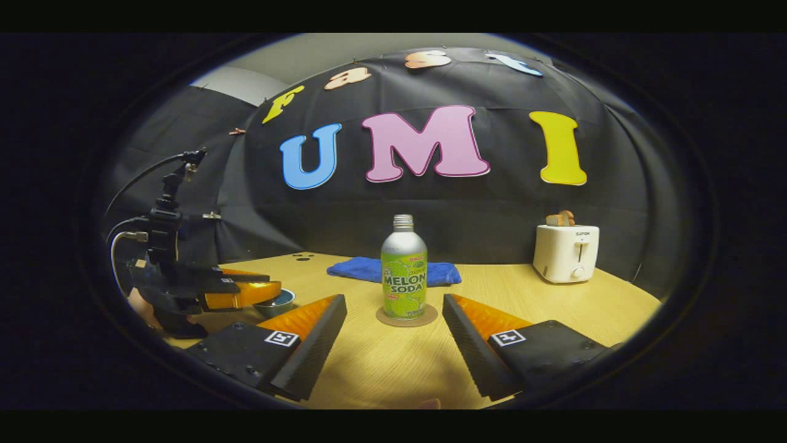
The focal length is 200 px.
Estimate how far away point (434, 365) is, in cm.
17.4
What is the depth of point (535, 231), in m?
0.498
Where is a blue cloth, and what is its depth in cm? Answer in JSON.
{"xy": [361, 268], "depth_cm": 55.4}
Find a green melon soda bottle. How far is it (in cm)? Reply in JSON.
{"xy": [403, 251], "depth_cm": 26.1}
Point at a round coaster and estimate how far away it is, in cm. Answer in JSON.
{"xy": [430, 315], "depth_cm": 30.0}
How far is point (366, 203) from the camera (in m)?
0.650
